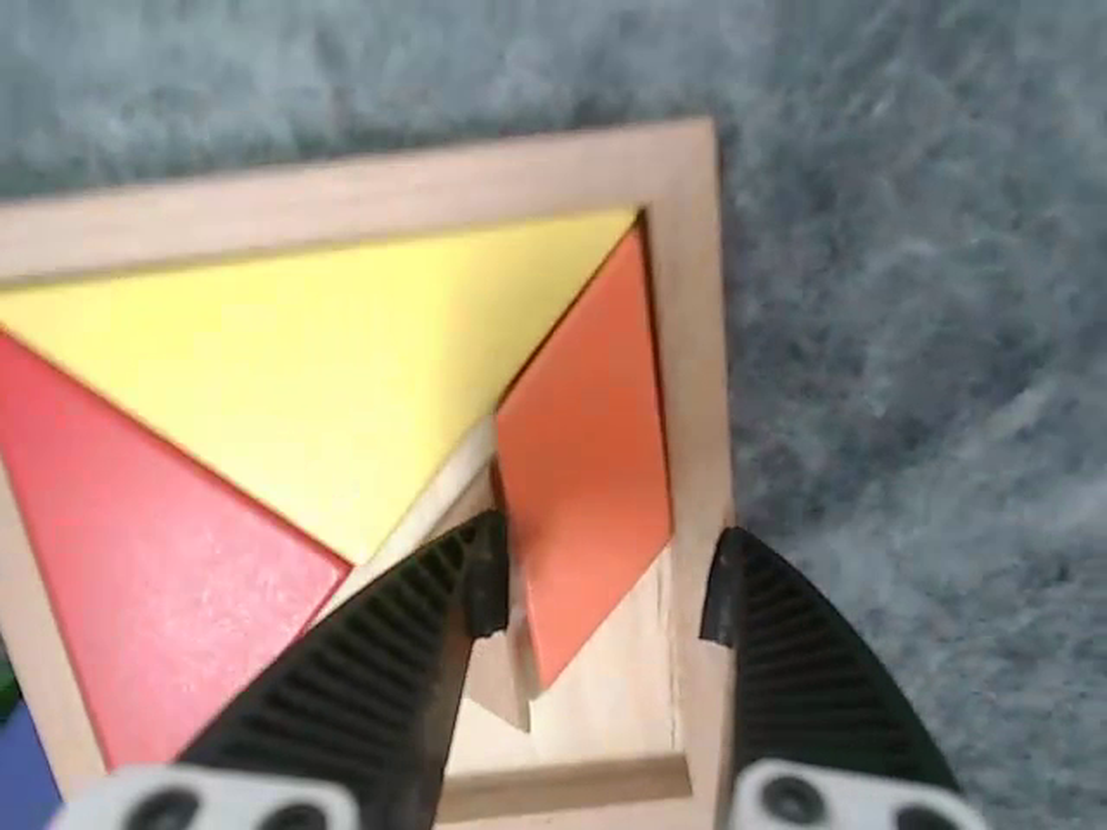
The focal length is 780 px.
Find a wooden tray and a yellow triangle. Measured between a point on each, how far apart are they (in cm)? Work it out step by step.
Wooden tray: at (696, 260), depth ≈ 11.4 cm
Yellow triangle: at (331, 389), depth ≈ 12.3 cm
Gap in the image plane ≈ 5.8 cm
Depth gap = 12.3 − 11.4 = 0.9 cm
Total distance = √(gap in the image plane² + depth gap²) = √(5.8² + 0.9²) = 5.9 cm
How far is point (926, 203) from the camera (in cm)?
11.6
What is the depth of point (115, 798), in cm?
7.1
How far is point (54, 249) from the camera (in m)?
0.118
